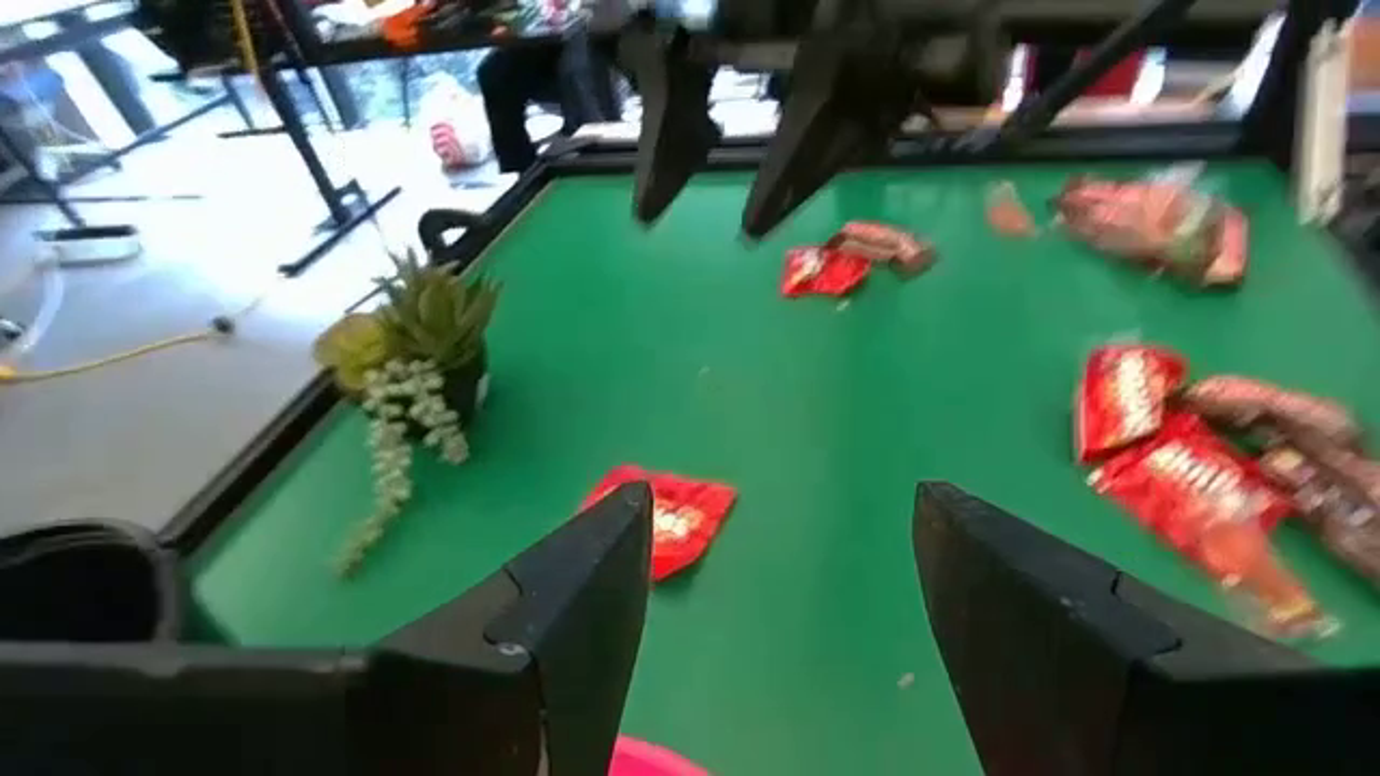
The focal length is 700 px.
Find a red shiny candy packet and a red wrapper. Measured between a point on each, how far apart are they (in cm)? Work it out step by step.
Red shiny candy packet: pixel (1133, 373), depth ≈ 39.0 cm
Red wrapper: pixel (826, 270), depth ≈ 56.8 cm
Gap across the image ≈ 16.6 cm
Depth gap = 56.8 − 39.0 = 17.8 cm
Distance = √(gap across the image² + depth gap²) = √(16.6² + 17.8²) = 24.3 cm
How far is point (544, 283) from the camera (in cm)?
63.6
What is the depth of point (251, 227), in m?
3.079
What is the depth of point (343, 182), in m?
2.985
